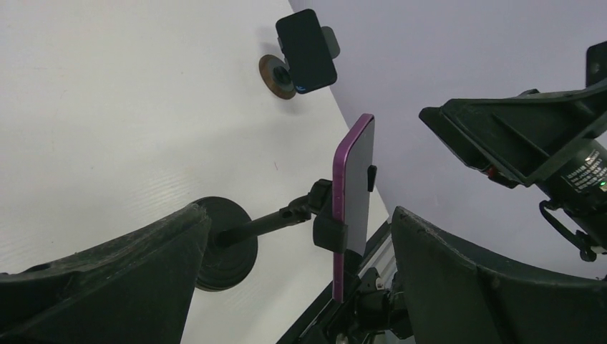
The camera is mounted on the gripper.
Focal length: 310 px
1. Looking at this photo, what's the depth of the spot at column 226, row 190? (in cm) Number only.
41.9
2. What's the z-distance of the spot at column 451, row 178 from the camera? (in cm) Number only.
70.4
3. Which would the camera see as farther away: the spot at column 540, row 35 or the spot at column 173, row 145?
spot at column 540, row 35
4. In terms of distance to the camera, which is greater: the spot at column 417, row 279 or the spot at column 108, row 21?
spot at column 108, row 21
